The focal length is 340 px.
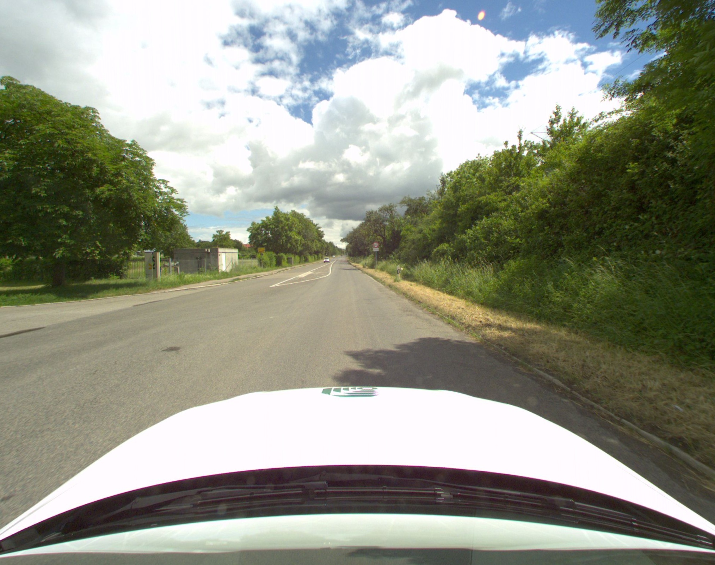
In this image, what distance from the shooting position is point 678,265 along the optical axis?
19.8ft

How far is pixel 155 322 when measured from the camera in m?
8.63

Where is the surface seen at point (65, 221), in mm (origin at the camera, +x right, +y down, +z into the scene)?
(-13094, -2714, 14665)

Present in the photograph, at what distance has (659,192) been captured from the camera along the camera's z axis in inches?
293

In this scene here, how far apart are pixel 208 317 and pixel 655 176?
11.1 metres

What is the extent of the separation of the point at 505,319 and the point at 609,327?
2134mm

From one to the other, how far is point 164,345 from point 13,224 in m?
13.8

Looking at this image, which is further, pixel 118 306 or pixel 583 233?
pixel 118 306

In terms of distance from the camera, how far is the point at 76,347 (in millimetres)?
6264

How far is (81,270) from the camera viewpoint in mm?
29183

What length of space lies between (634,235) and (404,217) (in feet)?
119

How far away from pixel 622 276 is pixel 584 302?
42.5 inches

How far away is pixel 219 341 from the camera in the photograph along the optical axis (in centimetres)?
635

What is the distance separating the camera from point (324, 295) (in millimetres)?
14061

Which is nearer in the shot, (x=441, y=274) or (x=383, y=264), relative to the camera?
(x=441, y=274)

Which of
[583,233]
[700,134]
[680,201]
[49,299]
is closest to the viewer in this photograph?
[700,134]

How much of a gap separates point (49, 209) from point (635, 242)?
66.6ft

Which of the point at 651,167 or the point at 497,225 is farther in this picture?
the point at 497,225

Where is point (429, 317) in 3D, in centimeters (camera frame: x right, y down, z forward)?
(182, 86, 886)

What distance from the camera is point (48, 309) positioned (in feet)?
39.1

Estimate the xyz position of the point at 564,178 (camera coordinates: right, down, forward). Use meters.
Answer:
(6.71, -3.35, 11.16)

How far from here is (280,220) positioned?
56336 millimetres

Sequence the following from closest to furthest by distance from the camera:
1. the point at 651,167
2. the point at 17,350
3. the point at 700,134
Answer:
the point at 700,134
the point at 17,350
the point at 651,167
